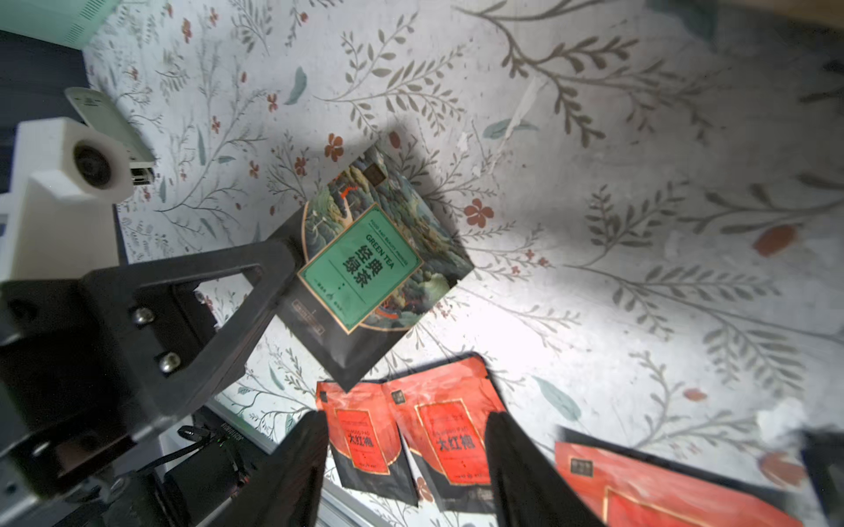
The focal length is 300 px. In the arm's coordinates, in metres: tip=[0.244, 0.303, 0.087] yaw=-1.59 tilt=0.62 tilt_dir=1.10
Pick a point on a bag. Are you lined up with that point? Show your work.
Bag: pixel (370, 460)
Spot straight below the gripper: (489, 331)
Offset right in the picture ≈ -0.086 m
Offset up in the picture ≈ -0.122 m
Picture right, in the arm's axes = (cos(yaw), sin(yaw)) = (cos(-1.59), sin(-1.59)) = (-0.019, -1.000)
Picture up, in the arm's axes = (-sin(yaw), cos(yaw)) = (1.000, -0.019)
Move = offset right × picture right + offset up × picture up = -0.086 × (-0.019, -1.000) + (-0.122) × (1.000, -0.019) = (-0.120, 0.088) m
Goal = tip + move = (0.244, 0.303) + (-0.120, 0.088) = (0.124, 0.391) m
Length of the move = √((-0.120)² + 0.088²) = 0.149 m
Lined up (within 0.02 m)? 0.149 ≥ 0.02, so no
